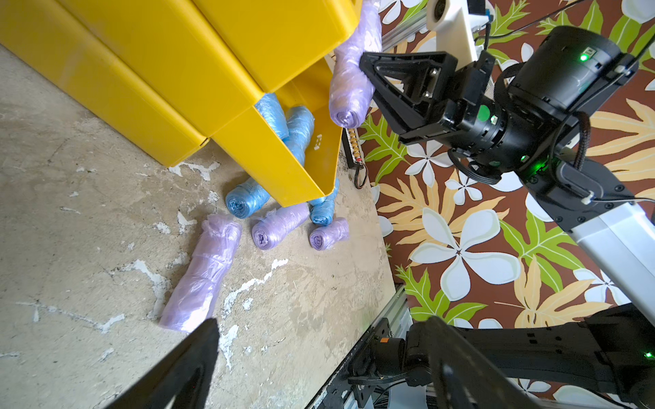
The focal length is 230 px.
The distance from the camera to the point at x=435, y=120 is 20.2 cm.
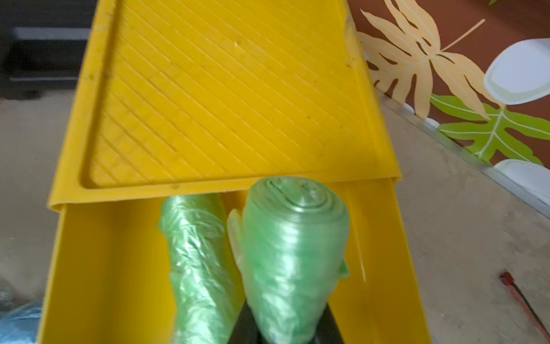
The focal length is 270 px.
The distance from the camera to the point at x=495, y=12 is 30.5 cm.
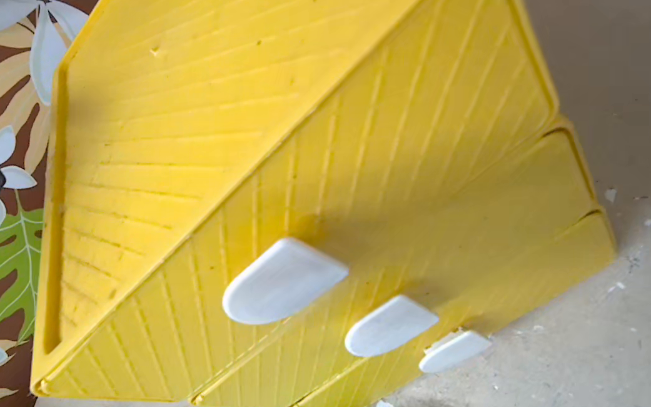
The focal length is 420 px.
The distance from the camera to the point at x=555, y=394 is 25.5 cm.
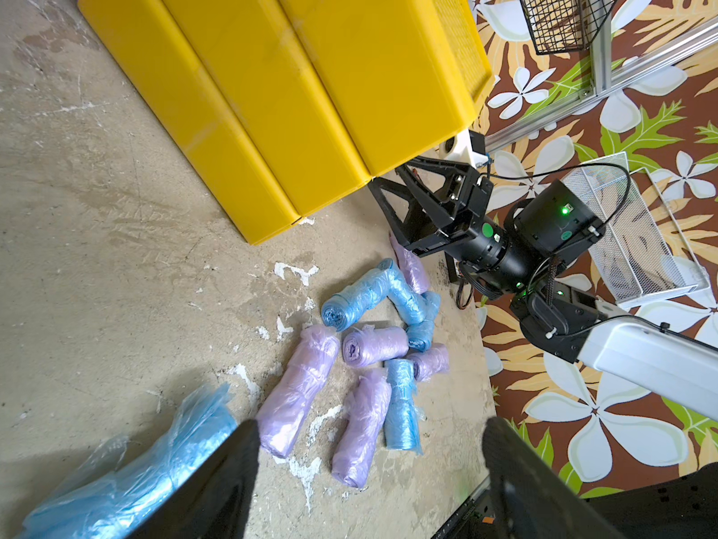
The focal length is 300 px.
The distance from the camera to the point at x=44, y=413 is 17.7 cm.
